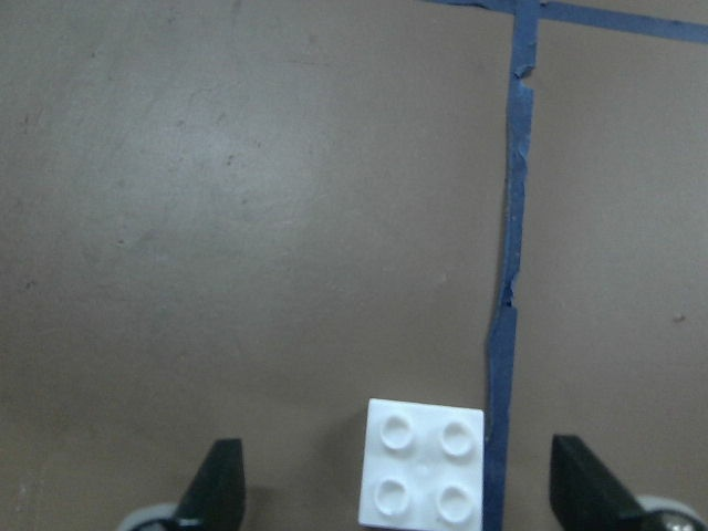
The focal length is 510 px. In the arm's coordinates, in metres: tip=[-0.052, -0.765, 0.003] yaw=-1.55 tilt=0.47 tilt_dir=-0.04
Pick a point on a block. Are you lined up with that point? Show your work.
Block: pixel (424, 453)
Spot straight below the gripper: (395, 454)
Offset right in the picture ≈ 0.005 m
Offset up in the picture ≈ 0.000 m
Picture right, in the arm's axes = (cos(yaw), sin(yaw)) = (cos(-1.55), sin(-1.55)) = (0.021, -1.000)
Picture up, in the arm's axes = (-sin(yaw), cos(yaw)) = (1.000, 0.021)
Move = offset right × picture right + offset up × picture up = 0.005 × (0.021, -1.000) + 0.000 × (1.000, 0.021) = (0.000, -0.005) m
New position = tip + move = (-0.052, -0.765) + (0.000, -0.005) = (-0.052, -0.770) m
Distance to move = √(0.000² + (-0.005)²) = 0.005 m
Lined up (within 0.02 m)? 0.005 < 0.02, so yes
